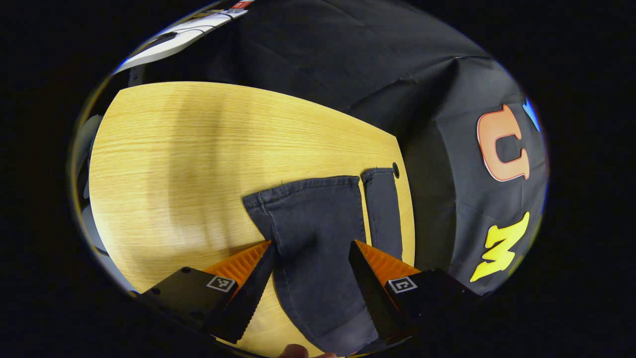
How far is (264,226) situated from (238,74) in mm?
736

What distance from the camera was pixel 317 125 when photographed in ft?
0.733

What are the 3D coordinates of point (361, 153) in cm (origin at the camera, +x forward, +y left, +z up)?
(30.2, -8.8, 6.3)

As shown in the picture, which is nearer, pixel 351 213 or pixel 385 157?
pixel 351 213

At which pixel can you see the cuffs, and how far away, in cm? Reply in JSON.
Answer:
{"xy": [323, 185], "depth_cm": 20.4}

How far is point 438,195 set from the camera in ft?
1.549

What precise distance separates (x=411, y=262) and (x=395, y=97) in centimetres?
80.0

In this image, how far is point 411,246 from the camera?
1.660ft

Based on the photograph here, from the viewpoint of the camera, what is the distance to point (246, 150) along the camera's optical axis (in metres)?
0.142

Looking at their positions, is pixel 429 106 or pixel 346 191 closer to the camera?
pixel 346 191

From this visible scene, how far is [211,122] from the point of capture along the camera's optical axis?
117mm

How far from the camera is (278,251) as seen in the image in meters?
0.142

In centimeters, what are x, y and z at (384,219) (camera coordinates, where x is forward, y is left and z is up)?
(32.1, -14.9, -9.4)

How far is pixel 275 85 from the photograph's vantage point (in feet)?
1.770

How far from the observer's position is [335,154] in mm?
240

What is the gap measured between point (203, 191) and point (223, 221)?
0.034m

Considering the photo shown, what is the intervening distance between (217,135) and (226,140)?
0.011m
